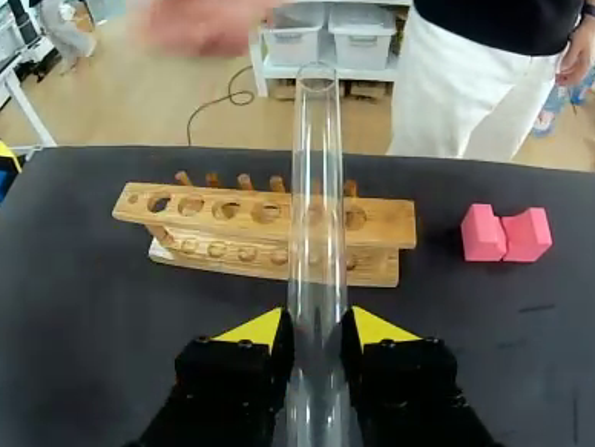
Q: If you measured from the camera, how much farther would the spot at (313, 49) be than the spot at (396, 215) in centimetres? Tell me briefly.
A: My estimate is 115.7cm.
Q: Which one is deeper in the image, the wooden rack @ (262, 232) or the spot at (273, 335)? Tell me briefly.
A: My answer is the wooden rack @ (262, 232).
Q: Which is the more faraway one, the spot at (313, 380) or the spot at (146, 321)? Tell me briefly.
A: The farther one is the spot at (146, 321).
Q: How far does the camera sit from the spot at (407, 178) in centimetres? Tell me briefly.
A: Depth: 33.6cm.
Q: Give me the direct distance from the wooden rack @ (262, 232) to the spot at (313, 380). Answer in centimetres. Tell me briefly.
A: About 13.1cm.
